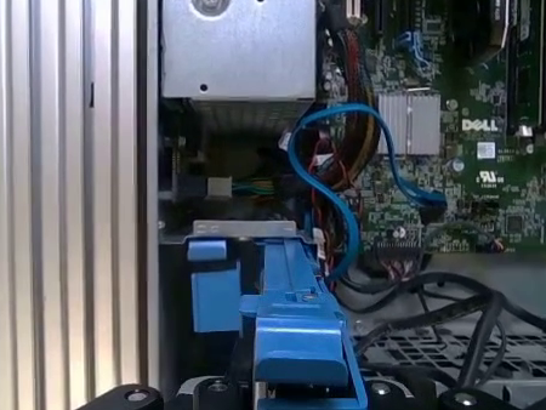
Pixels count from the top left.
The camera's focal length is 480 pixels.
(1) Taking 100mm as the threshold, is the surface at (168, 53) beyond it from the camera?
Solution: yes
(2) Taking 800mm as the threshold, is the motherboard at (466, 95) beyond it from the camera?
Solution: no
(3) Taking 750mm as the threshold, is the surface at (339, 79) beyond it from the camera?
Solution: no
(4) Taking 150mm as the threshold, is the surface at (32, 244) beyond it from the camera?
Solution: yes
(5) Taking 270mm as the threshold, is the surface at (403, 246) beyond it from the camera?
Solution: yes
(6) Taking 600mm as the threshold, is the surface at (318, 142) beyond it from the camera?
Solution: no
